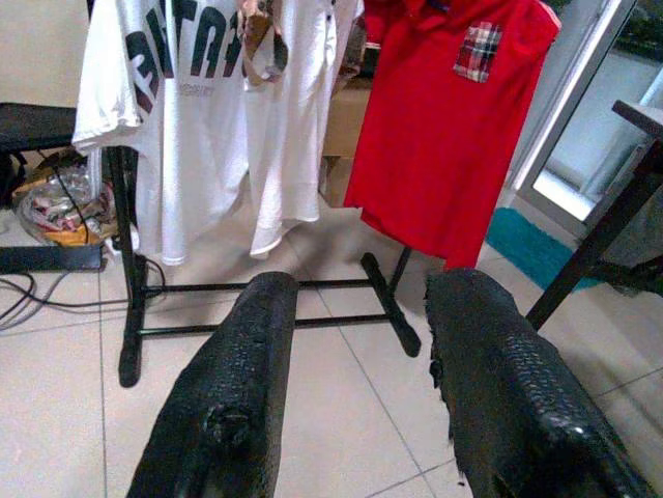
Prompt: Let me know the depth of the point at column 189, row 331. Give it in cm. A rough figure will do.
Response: around 96 cm

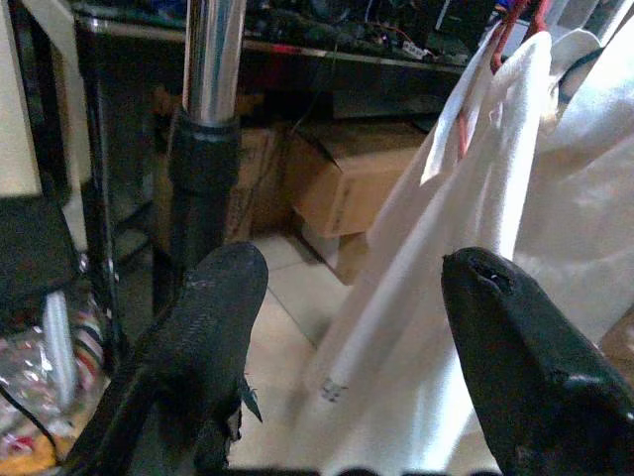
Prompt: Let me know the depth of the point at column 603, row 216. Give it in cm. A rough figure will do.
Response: around 32 cm

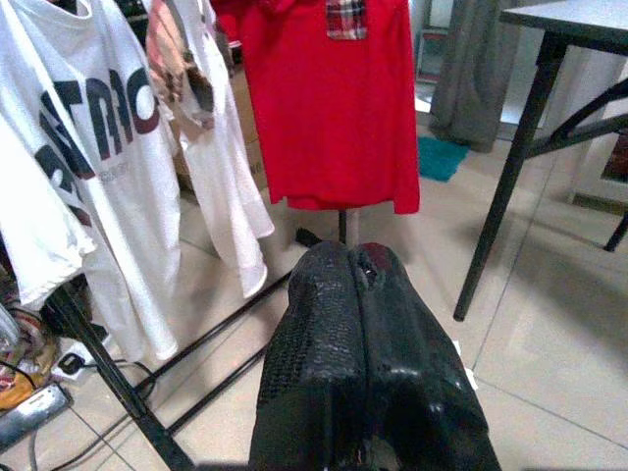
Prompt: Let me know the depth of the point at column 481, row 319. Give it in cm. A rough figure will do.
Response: around 102 cm

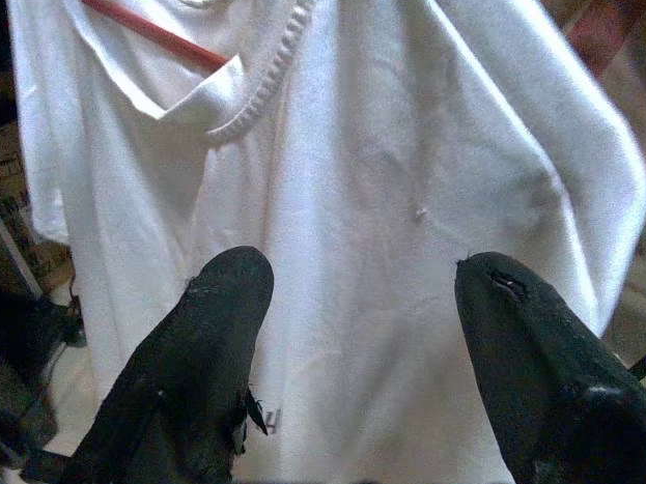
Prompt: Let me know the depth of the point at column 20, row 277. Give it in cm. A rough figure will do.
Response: around 89 cm

